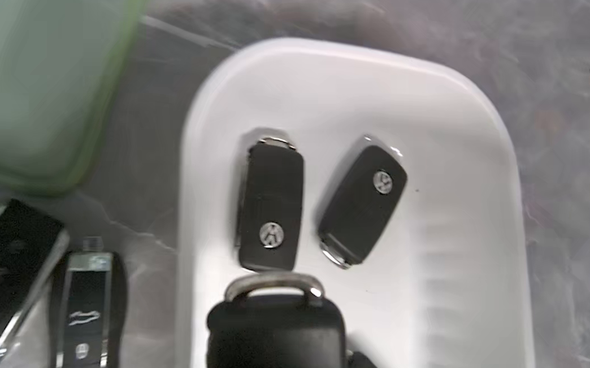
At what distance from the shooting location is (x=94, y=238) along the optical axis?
17.6 centimetres

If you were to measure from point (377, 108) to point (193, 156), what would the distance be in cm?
10.9

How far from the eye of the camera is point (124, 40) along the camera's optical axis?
0.647 feet

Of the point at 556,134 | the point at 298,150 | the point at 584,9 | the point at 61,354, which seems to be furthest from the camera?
the point at 584,9

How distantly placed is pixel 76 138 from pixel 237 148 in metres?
0.08

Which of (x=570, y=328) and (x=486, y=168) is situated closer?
(x=486, y=168)

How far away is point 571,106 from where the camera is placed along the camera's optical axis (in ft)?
1.06

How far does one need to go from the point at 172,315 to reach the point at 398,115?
153 millimetres

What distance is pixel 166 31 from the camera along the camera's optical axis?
207mm

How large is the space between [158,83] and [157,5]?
1.64 inches

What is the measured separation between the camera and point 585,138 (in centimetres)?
32.4

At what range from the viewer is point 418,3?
27.7cm

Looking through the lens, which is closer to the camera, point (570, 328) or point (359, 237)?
point (359, 237)

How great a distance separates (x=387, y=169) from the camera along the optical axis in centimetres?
22.3

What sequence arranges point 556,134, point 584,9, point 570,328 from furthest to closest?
point 584,9 → point 556,134 → point 570,328

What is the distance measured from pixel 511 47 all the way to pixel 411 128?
0.15 metres

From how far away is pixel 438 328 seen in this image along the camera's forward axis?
23.0 centimetres

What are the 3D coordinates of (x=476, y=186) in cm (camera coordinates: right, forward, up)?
(9.8, 21.0, -0.2)

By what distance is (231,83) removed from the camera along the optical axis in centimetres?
15.2

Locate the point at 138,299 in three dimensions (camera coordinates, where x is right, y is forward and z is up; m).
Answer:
(-0.077, 0.181, -0.053)

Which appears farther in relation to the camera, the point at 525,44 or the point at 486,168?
the point at 525,44

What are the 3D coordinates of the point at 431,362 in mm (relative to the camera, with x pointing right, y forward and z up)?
(82, 230, -102)

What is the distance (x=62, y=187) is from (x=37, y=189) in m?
0.01
